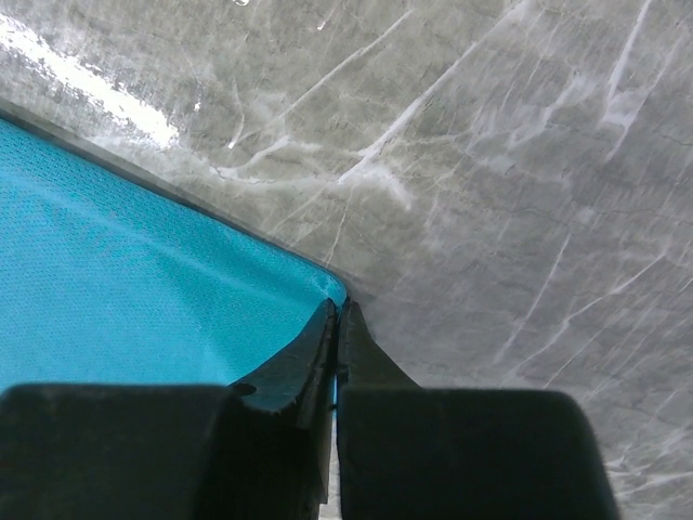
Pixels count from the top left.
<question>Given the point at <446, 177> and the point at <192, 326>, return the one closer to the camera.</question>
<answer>the point at <446, 177></answer>
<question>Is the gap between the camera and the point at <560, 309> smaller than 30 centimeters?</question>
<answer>yes</answer>
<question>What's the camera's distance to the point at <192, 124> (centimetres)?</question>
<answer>12.3 centimeters</answer>
